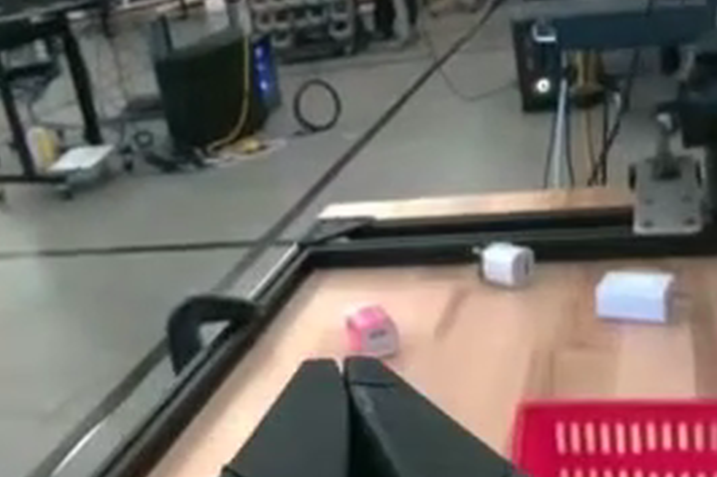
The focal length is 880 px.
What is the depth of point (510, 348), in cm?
61.6
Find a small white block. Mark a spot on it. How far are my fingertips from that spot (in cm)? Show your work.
Where the fingertips would meet: at (342, 392), depth ~ 11.0 cm
Small white block: at (634, 295), depth ~ 61.0 cm
Forward = object depth - fingertip depth = 61.0 - 11.0 = 50.0 cm
Right of the fingertips ~ 25.2 cm
Down from the fingertips ~ 2.0 cm
Distance = sqrt(forward**2 + right**2 + down**2) = sqrt(50.0**2 + 25.2**2 + 2.0**2) = 56.0 cm
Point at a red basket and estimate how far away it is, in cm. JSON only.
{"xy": [610, 451], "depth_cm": 43.3}
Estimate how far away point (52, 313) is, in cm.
304.2
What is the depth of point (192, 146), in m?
4.42
